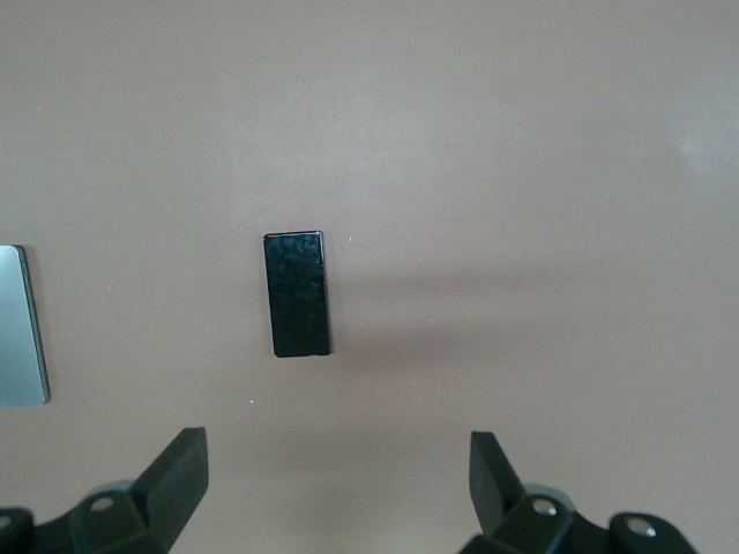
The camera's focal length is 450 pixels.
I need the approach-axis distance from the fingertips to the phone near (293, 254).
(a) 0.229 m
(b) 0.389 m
(b) 0.389 m

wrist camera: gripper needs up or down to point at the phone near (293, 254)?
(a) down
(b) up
(b) up

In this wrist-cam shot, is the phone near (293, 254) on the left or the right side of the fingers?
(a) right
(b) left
(b) left

